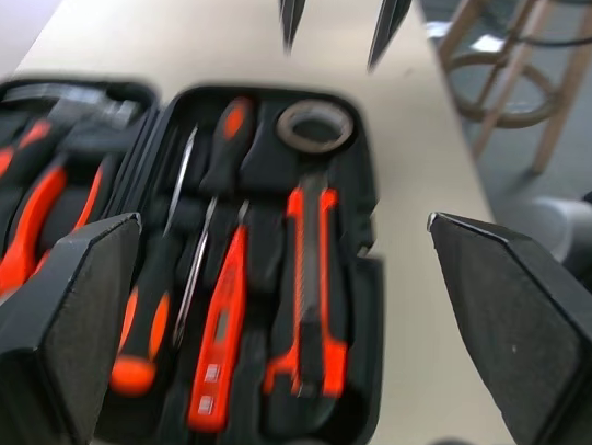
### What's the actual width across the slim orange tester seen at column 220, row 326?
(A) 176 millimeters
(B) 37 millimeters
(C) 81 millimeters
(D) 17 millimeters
(D) 17 millimeters

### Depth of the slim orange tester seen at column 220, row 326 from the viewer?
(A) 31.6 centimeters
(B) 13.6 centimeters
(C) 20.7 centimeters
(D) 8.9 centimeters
(C) 20.7 centimeters

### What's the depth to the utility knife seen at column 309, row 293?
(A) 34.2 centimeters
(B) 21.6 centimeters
(B) 21.6 centimeters

